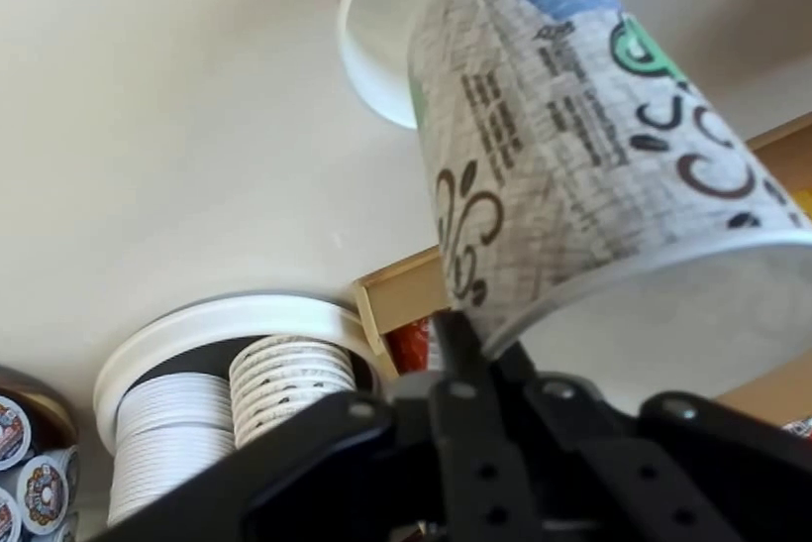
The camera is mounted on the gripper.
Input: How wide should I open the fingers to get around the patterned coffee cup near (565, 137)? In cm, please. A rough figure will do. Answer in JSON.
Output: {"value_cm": 7}
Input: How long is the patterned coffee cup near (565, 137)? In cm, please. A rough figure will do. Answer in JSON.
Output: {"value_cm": 13}
